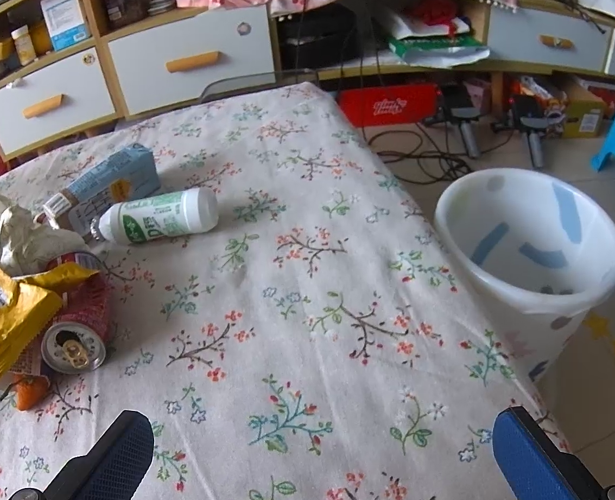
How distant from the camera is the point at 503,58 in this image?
3.049 ft

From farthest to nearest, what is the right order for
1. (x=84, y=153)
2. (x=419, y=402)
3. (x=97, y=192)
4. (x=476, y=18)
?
(x=476, y=18), (x=84, y=153), (x=97, y=192), (x=419, y=402)

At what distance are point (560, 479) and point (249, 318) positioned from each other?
225mm

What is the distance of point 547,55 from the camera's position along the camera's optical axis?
920 mm

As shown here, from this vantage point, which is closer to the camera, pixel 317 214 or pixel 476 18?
pixel 317 214

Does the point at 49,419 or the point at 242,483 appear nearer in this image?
the point at 242,483

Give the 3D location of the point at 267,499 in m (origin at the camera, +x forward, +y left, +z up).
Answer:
(0.172, 0.023, -0.131)

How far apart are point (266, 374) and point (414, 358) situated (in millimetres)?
94

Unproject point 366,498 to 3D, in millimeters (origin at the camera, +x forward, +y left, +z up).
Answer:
(166, -29, -127)

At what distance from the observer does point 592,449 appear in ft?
1.285

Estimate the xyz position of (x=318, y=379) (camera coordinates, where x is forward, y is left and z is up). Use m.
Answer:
(0.224, -0.006, -0.079)

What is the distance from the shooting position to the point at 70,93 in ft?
2.626

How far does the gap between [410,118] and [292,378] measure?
1.009m

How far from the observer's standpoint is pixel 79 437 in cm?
20.2

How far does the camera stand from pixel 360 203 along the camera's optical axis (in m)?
0.345

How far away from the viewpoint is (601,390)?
454 millimetres

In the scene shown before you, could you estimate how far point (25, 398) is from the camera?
0.210m

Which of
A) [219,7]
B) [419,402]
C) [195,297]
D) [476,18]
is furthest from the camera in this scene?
[476,18]

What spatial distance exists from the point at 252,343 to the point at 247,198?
0.166 meters

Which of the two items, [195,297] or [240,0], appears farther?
[240,0]

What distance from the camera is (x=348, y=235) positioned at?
31.6cm

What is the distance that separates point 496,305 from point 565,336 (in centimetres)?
10.2

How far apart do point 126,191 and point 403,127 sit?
0.900m
